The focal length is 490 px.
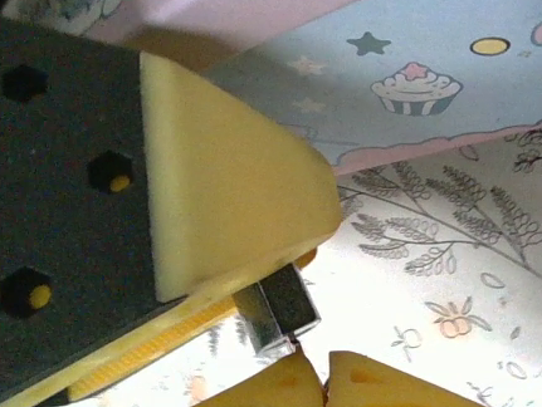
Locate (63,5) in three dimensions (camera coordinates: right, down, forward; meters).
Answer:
(-0.045, -0.043, 0.109)

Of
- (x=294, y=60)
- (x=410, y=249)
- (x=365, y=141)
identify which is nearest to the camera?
(x=294, y=60)

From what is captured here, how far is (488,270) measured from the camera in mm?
130

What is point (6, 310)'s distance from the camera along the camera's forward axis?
6.1 cm

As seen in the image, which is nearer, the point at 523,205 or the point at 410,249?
the point at 523,205

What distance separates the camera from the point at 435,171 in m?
0.144

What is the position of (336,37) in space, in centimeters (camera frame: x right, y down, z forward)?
(1.1, -2.7, 7.8)

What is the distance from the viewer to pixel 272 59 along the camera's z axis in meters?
0.085

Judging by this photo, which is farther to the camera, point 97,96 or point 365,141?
point 365,141

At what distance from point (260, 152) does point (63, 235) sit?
3.1 centimetres

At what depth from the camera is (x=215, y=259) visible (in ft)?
0.218

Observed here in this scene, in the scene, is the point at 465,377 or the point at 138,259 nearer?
the point at 138,259

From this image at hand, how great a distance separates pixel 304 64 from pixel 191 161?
0.031 m

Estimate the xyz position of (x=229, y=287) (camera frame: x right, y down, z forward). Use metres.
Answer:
(-0.006, 0.013, 0.076)

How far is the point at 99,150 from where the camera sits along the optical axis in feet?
0.220

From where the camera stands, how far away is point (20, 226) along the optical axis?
0.063 metres

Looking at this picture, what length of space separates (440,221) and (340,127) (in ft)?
0.174

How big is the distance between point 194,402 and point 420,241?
0.415 ft

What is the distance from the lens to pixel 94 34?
9.2 centimetres

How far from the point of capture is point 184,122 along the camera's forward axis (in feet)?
0.230

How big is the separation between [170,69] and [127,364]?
0.067m

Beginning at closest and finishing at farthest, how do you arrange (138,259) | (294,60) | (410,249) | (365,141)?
(138,259), (294,60), (365,141), (410,249)
